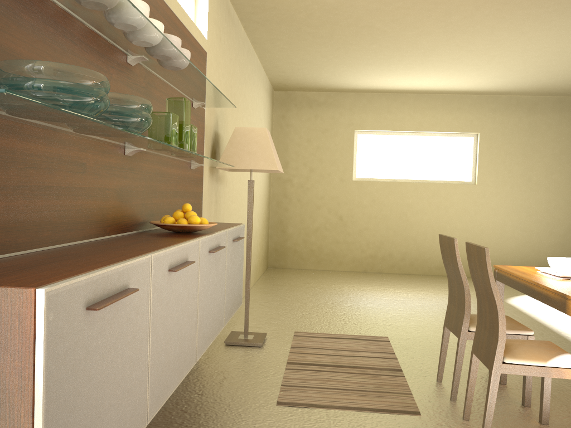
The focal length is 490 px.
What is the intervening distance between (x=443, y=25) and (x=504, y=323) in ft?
11.5

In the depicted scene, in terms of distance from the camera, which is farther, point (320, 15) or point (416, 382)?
point (320, 15)

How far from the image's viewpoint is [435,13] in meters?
4.63

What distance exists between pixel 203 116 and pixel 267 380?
1.89 metres

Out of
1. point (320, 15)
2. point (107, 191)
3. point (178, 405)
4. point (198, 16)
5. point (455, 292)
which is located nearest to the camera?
point (107, 191)

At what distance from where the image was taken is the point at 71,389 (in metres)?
1.12

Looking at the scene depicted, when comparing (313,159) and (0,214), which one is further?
(313,159)

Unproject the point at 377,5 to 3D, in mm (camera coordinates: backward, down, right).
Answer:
(-4484, -1894, 832)

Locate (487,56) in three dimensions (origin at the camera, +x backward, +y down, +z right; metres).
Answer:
(-5.93, -1.89, 2.42)

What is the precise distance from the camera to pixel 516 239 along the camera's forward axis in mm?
8084

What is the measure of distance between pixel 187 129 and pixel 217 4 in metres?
2.05

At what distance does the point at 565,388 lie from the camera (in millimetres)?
3365

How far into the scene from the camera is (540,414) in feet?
9.24

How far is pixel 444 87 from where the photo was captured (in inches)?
301

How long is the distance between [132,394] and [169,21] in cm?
205

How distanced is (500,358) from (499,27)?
3730 mm

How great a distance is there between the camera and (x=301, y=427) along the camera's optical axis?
265 cm

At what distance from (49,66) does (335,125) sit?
7.29 meters

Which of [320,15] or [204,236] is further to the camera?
[320,15]

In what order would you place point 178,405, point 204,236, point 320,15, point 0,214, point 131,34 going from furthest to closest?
point 320,15
point 178,405
point 204,236
point 131,34
point 0,214

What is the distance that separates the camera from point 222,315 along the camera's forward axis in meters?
2.80

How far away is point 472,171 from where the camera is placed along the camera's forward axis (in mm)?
8205

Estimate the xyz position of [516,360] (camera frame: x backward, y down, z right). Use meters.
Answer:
(-2.46, 0.73, 1.15)
